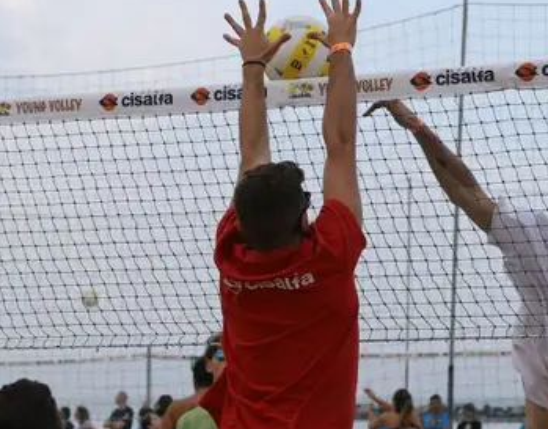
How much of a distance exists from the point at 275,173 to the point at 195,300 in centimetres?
337

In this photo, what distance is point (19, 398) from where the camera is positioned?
2.72 m

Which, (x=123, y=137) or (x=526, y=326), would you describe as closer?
(x=526, y=326)

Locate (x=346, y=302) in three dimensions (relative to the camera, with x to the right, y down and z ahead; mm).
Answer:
(206, 251, 4155)

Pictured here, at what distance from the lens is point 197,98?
22.4 ft

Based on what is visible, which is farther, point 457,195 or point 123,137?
point 123,137

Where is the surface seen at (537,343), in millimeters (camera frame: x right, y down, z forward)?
(1018, 497, 5609)

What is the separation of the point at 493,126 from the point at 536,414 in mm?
1897

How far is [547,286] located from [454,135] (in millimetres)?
3021

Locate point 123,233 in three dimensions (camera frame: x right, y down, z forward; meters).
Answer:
(-0.80, 0.10, 7.76)

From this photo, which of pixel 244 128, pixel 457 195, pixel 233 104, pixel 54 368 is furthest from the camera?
pixel 54 368

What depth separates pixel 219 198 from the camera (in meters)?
7.84

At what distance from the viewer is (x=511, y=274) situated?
18.5 ft

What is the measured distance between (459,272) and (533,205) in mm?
854

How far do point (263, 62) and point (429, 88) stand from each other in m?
1.97

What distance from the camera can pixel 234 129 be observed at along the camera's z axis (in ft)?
25.1

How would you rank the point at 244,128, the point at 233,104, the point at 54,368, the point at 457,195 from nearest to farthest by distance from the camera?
1. the point at 244,128
2. the point at 457,195
3. the point at 233,104
4. the point at 54,368

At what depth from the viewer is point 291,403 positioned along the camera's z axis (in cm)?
414

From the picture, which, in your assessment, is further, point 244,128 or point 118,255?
point 118,255

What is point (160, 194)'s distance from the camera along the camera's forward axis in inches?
308

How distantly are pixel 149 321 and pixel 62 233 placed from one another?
837 mm

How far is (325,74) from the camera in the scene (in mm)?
6515

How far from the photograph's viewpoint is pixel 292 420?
13.5ft
